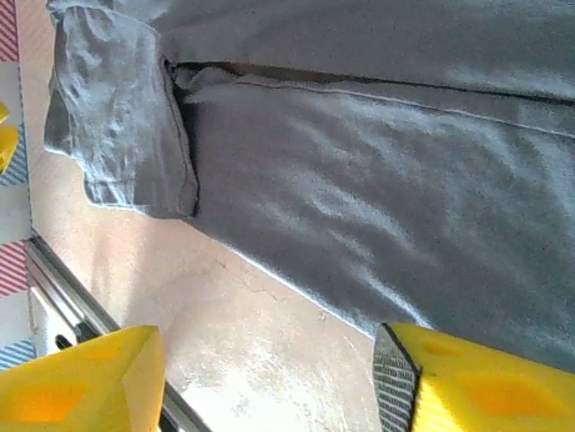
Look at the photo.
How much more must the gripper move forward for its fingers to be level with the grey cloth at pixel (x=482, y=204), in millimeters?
approximately 95 millimeters
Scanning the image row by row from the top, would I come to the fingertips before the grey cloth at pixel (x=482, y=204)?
no
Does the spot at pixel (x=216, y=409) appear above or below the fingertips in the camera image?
below
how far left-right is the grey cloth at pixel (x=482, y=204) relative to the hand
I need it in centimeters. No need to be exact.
right 8 centimeters
